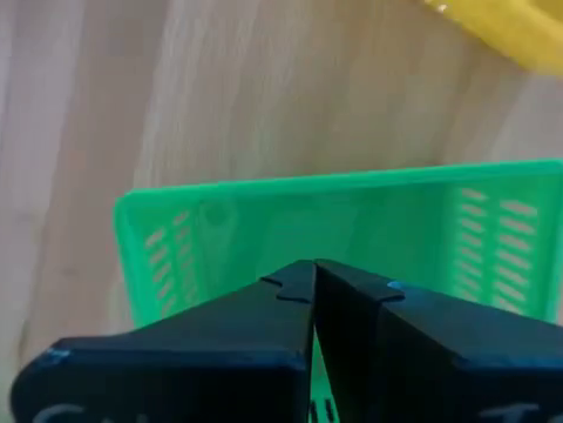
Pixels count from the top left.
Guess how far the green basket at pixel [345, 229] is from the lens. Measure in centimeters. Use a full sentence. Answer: Measured from the camera, the green basket at pixel [345, 229] is 23.0 cm away.
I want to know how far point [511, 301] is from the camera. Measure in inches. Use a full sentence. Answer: Looking through the camera, point [511, 301] is about 7.3 in away.
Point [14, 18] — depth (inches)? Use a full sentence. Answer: The camera sees point [14, 18] at a depth of 8.0 in.
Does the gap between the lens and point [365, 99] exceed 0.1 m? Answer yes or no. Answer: yes
